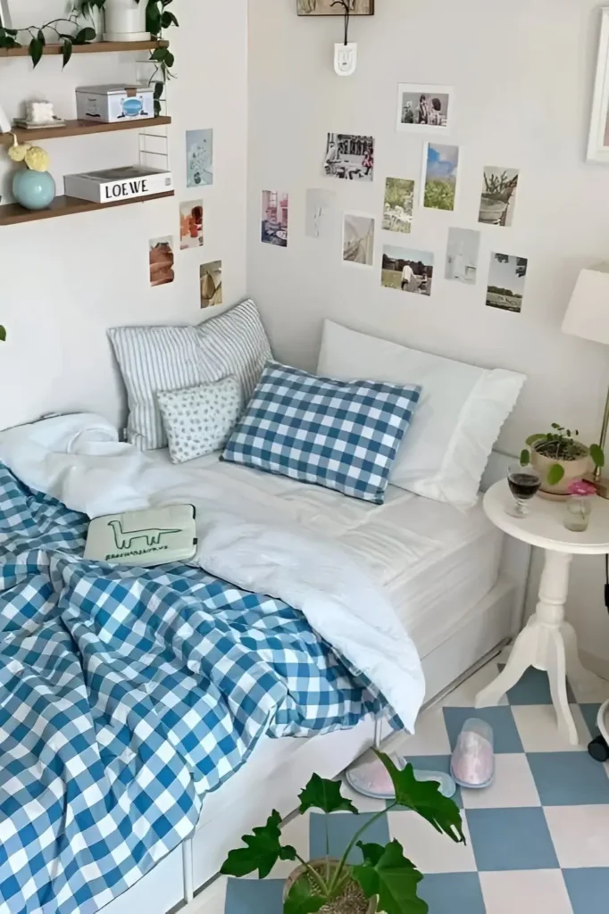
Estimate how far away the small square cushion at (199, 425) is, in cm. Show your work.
Edges: (162, 421), (241, 403)
Real size: about 23.5 cm
Apparent size = sqrt((241 - 162)^2 + (421 - 403)^2) = 81 px
Focal length: about 950 px
Depth = focal length * real size / apparent size = 950 * 23.5 / 81 = 275.6 cm
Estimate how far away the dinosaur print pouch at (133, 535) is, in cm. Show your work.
Edges: (85, 546), (196, 531)
Real size: about 25.5 cm
Apparent size = sqrt((196 - 85)^2 + (546 - 531)^2) = 112 px
Depth = focal length * real size / apparent size = 950 * 25.5 / 112 = 216.3 cm
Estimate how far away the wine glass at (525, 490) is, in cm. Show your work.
Edges: (522, 465), (522, 517)
Real size: about 12.3 cm
Apparent size = 517 - 465 = 52 px
Depth = focal length * real size / apparent size = 950 * 12.3 / 52 = 224.7 cm
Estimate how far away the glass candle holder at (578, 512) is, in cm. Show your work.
Edges: (578, 495), (578, 532)
Real size: about 8.6 cm
Apparent size = 532 - 495 = 37 px
Depth = focal length * real size / apparent size = 950 * 8.6 / 37 = 220.8 cm
